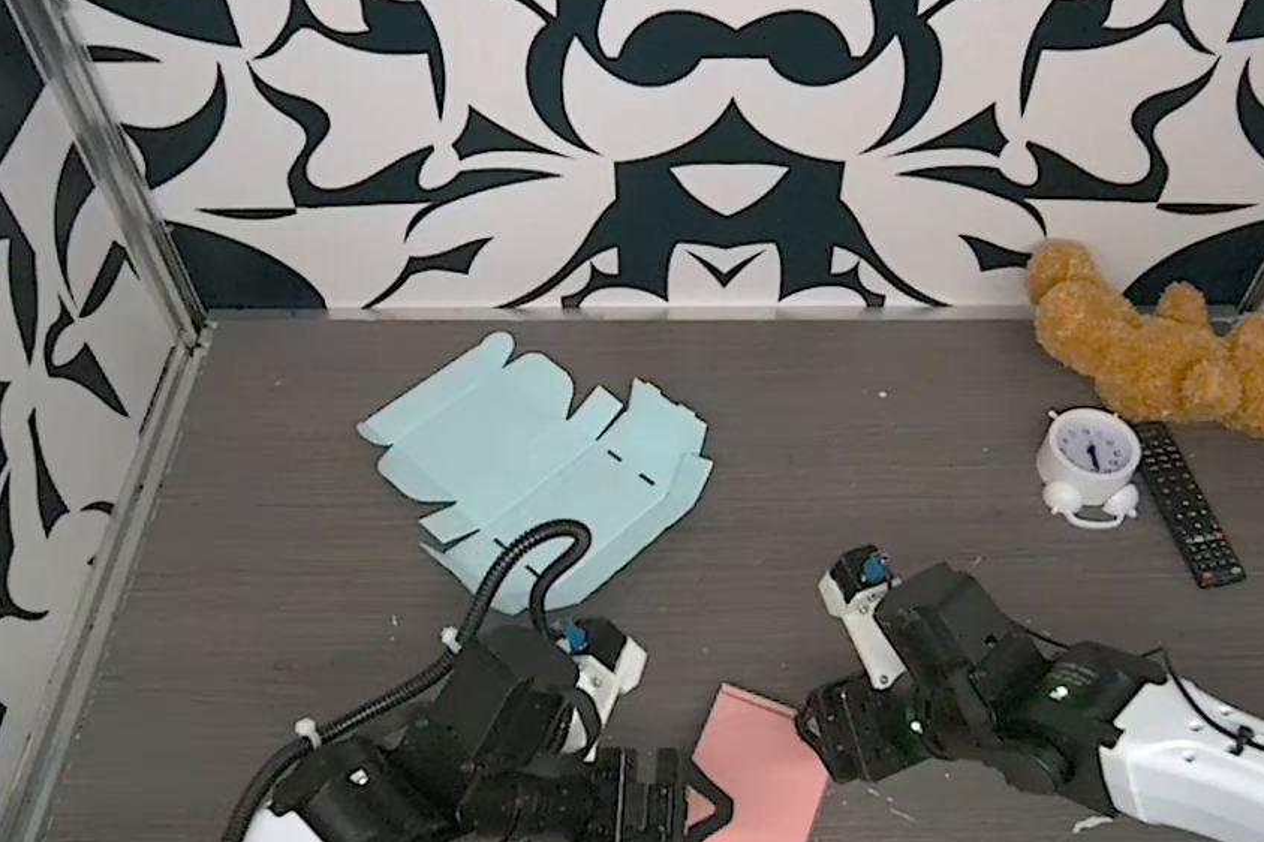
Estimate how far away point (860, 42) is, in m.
1.045
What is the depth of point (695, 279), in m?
1.254
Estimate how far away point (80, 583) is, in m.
1.083
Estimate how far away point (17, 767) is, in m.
0.964
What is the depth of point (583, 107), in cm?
109.7
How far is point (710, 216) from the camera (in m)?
1.199
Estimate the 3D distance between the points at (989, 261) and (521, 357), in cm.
51.8
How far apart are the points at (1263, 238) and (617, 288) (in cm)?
69.7
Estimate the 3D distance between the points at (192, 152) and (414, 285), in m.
0.257
